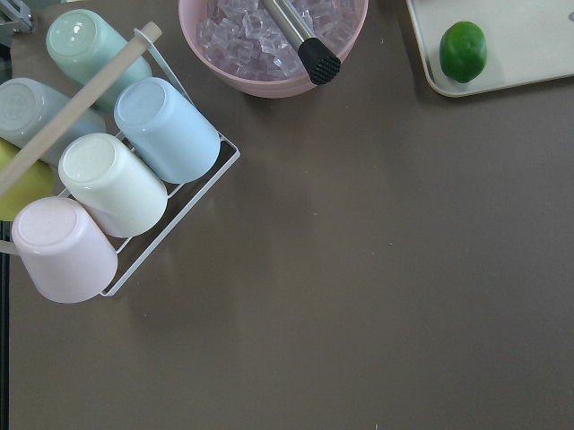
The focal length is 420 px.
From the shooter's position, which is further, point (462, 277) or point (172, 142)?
point (462, 277)

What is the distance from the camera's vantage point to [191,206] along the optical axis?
19.38 inches

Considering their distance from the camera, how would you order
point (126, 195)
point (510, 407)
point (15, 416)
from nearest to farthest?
point (126, 195)
point (510, 407)
point (15, 416)

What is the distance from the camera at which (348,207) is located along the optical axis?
0.479 m

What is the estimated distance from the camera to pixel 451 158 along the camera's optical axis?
482 millimetres

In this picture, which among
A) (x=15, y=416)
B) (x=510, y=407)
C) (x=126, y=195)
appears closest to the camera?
(x=126, y=195)

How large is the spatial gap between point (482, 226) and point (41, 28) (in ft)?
2.020

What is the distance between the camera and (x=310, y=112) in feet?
1.662

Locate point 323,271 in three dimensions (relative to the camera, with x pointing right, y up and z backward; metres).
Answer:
(0.040, -0.061, -0.466)

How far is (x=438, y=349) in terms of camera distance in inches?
17.33

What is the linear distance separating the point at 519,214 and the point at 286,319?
28.4 centimetres

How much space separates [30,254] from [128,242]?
0.527 ft

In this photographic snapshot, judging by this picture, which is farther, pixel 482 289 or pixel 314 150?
pixel 314 150

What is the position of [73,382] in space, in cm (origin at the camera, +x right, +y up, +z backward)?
(-23.7, -18.4, -46.1)

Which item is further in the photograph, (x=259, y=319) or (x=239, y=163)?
(x=239, y=163)

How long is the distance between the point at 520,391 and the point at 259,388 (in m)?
0.269

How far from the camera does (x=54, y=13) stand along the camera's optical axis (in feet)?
1.847

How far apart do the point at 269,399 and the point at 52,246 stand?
0.264 meters

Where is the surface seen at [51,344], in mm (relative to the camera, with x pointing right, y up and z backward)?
(-268, -144, -472)

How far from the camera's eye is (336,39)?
0.448 metres

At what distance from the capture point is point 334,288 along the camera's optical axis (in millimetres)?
461

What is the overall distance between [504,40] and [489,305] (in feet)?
1.048

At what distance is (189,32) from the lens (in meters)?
0.444
